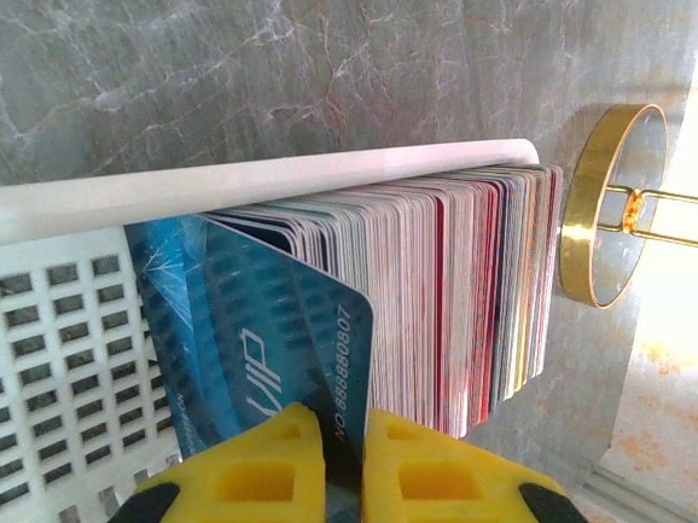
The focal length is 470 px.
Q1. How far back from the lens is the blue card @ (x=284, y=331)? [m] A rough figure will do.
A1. Somewhere near 0.09 meters.

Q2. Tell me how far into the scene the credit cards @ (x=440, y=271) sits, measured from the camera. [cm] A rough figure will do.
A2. About 12 centimeters.

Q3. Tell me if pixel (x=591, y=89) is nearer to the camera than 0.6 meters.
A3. Yes

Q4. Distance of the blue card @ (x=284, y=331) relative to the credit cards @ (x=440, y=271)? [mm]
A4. Estimated: 50 millimeters.

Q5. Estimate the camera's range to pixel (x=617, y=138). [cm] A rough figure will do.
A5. Around 31 centimeters.

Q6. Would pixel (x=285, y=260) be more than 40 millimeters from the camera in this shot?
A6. Yes

